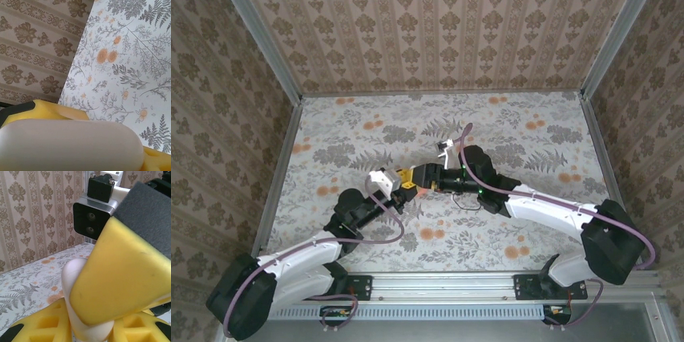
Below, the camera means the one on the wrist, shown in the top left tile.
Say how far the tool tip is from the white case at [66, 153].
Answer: 0.032m
